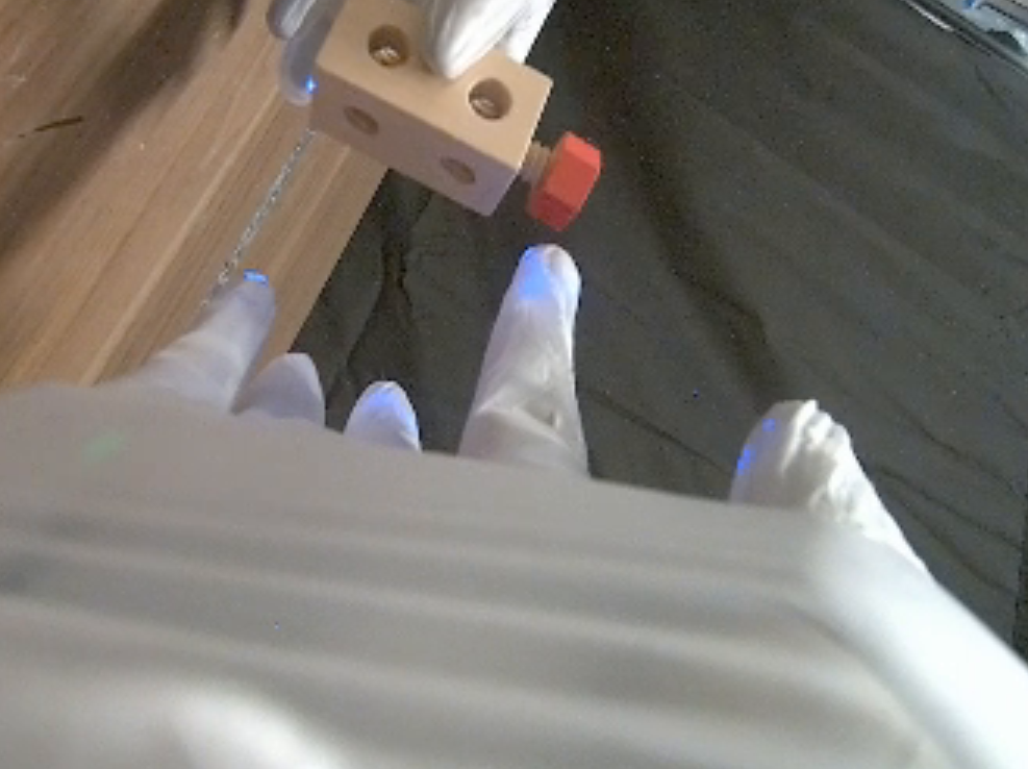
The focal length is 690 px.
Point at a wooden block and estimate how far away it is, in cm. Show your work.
Location: (435, 107)
Edge pixels: (325, 47), (525, 150)
Span in the image = √((525 - 325)² + (150 - 47)²) = 225 px
Physical span ≈ 6.3 cm
Depth = focal length · physical span / span in the image = 690 · 6.3 / 225 = 19.3 cm
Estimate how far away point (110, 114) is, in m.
0.23
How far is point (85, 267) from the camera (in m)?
0.26
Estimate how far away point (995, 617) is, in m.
0.72
